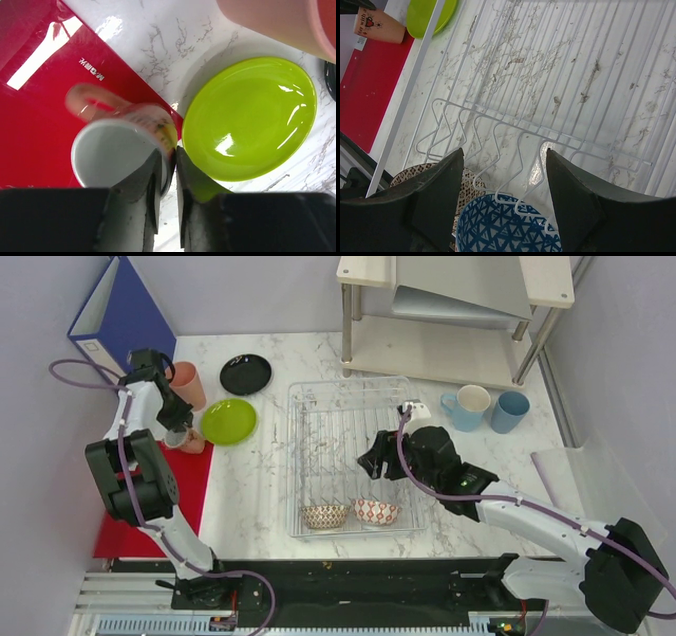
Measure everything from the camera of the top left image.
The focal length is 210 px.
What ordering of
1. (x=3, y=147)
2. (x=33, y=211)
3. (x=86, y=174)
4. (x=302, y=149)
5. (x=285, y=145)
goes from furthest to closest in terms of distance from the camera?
1. (x=302, y=149)
2. (x=285, y=145)
3. (x=3, y=147)
4. (x=86, y=174)
5. (x=33, y=211)

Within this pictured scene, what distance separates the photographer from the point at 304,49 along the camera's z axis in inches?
3.53

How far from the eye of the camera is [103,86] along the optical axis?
194mm

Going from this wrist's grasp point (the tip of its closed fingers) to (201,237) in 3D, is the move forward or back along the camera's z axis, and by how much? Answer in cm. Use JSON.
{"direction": "back", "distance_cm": 9.7}

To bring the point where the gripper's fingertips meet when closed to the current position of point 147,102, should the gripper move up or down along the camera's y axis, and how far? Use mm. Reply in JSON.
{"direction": "up", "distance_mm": 42}

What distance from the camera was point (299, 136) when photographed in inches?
9.49

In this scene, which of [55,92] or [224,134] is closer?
[55,92]

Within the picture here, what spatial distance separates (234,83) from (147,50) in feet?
0.288

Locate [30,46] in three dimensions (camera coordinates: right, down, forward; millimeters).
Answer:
(-116, -66, 169)

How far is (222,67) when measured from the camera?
205 millimetres

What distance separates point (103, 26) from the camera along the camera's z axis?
173 mm

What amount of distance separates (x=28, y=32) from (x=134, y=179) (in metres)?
0.159

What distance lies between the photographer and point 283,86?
20.8 cm

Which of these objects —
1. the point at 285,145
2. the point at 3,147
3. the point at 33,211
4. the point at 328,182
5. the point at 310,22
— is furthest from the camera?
the point at 328,182

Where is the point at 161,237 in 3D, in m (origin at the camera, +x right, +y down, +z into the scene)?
(-0.015, 0.171, 0.317)

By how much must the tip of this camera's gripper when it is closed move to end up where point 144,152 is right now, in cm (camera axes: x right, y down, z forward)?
(-2.1, 0.3, 2.1)

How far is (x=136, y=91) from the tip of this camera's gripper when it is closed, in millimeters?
81

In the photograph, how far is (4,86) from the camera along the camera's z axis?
18.0cm

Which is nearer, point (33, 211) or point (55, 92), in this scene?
point (33, 211)

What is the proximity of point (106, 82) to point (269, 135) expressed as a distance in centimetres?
19.3

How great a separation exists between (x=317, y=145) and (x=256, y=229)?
0.304 meters

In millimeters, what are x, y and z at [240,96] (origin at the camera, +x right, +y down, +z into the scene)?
(72, -31, 213)

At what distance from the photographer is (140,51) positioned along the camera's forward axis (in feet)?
0.612

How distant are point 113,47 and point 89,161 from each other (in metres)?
0.101

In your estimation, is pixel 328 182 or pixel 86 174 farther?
pixel 328 182

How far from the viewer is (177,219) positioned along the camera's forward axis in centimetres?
30.3

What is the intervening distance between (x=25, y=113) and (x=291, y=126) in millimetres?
282
